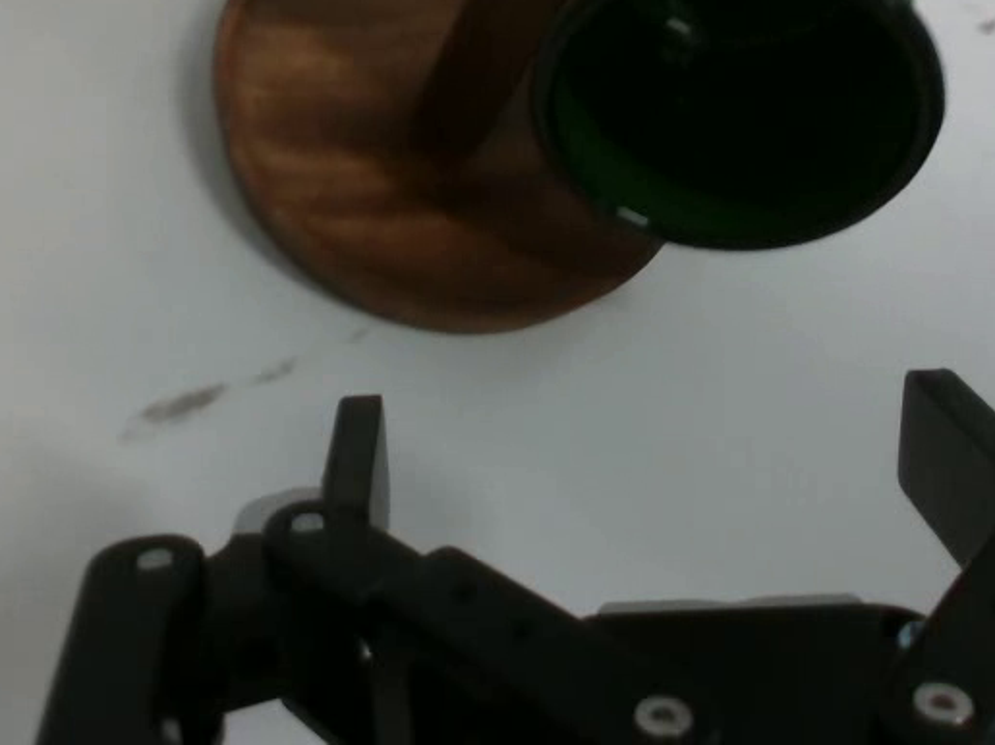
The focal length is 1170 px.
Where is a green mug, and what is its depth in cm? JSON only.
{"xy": [740, 78], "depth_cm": 32.6}
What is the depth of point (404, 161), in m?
0.335
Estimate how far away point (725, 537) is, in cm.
32.5
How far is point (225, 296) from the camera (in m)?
0.307
